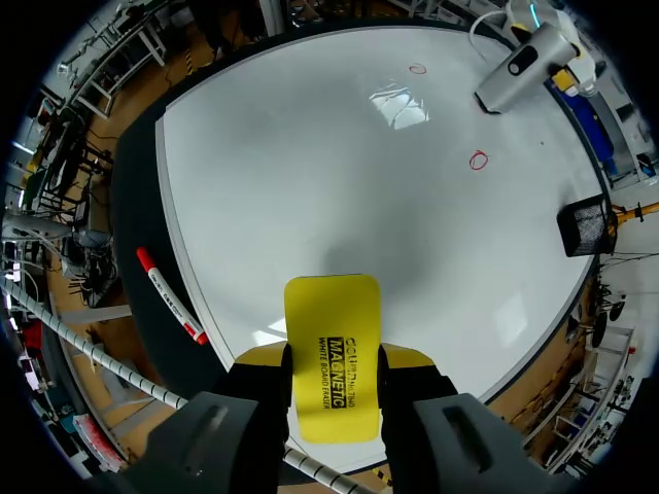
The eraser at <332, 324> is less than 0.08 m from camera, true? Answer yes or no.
no
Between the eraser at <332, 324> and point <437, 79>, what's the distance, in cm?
34.0 cm
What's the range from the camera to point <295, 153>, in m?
0.200 m
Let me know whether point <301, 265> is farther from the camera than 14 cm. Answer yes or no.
yes
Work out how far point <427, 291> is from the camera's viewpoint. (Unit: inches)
7.4 in
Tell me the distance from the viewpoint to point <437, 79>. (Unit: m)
0.213 m
